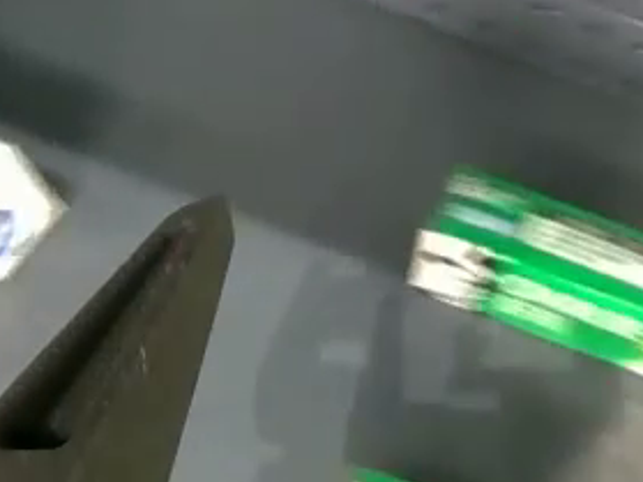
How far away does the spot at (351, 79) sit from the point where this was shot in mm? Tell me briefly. The depth at the spot at (351, 79) is 379 mm.
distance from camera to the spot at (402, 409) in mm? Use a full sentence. The spot at (402, 409) has a depth from the camera of 291 mm.
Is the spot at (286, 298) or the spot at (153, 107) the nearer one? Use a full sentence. Of the spot at (286, 298) and the spot at (153, 107), the lower depth value goes to the spot at (286, 298).
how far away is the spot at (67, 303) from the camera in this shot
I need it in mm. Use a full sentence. The camera is separated from the spot at (67, 303) by 315 mm.
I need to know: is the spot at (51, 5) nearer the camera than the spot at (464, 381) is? No.
